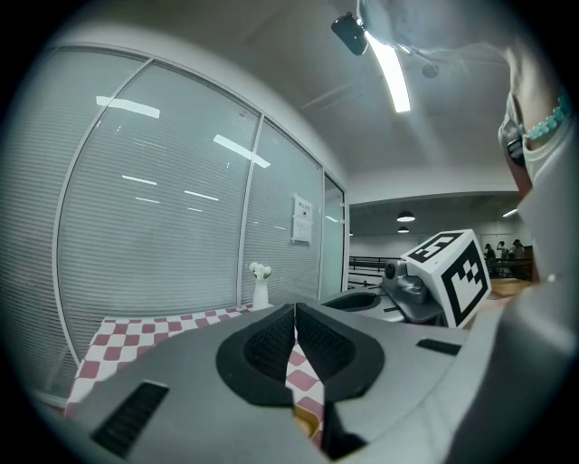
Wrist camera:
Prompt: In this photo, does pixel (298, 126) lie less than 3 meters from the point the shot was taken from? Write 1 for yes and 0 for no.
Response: 1

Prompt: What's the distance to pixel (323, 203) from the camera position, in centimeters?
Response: ~174.9 centimeters

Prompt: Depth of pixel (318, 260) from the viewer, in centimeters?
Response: ~164.0 centimeters

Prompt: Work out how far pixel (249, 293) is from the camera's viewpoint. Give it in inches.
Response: ~36.2 inches

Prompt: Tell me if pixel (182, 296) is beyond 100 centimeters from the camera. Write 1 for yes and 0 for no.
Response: 0

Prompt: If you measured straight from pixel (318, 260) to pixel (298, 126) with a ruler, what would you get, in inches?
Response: ~66.3 inches

